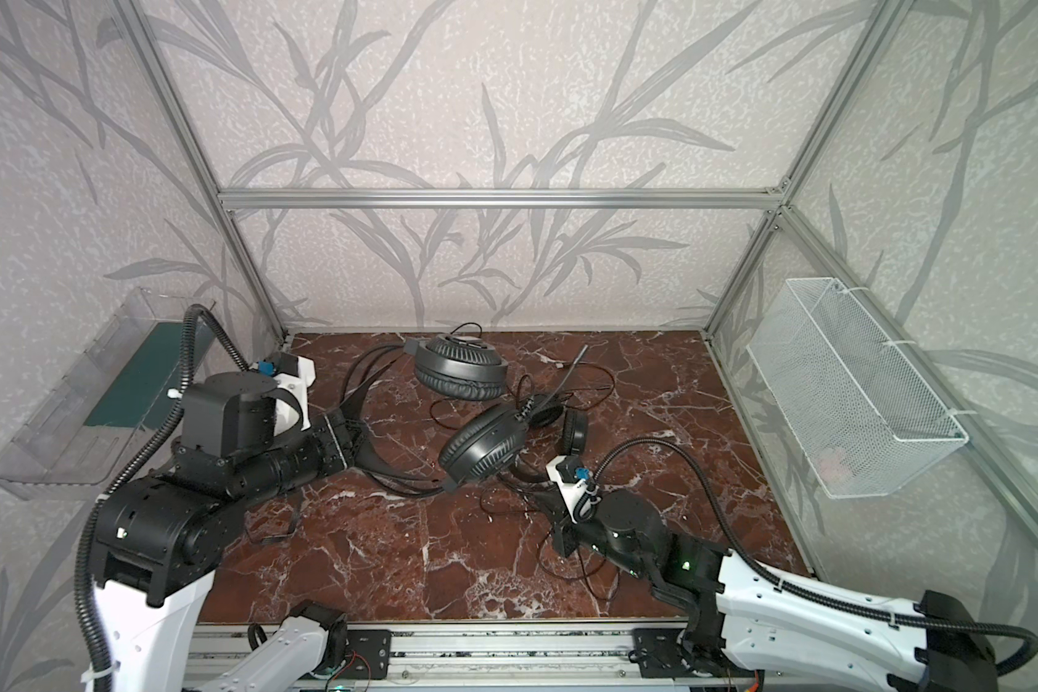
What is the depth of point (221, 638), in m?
0.784
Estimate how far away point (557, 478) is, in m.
0.655
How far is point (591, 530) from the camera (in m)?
0.646
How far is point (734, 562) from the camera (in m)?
0.546
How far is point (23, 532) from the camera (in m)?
0.577
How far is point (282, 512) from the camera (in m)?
0.915
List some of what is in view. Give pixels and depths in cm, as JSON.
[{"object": "white wire mesh basket", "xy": [854, 434], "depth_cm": 79.0}, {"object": "aluminium frame crossbar", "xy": [228, 198], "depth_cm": 95.7}, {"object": "small headphones black cable", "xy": [559, 365], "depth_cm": 116.0}]
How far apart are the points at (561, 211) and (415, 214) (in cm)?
32.8
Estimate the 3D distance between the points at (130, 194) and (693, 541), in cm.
100.8
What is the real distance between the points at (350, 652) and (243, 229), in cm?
89.3
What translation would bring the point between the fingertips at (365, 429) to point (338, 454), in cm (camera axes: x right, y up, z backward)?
-0.1, -1.1, 10.9
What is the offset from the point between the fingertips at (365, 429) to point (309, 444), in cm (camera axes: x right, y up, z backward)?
-3.1, -0.1, 10.7
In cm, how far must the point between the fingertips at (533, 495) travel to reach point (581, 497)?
13.1
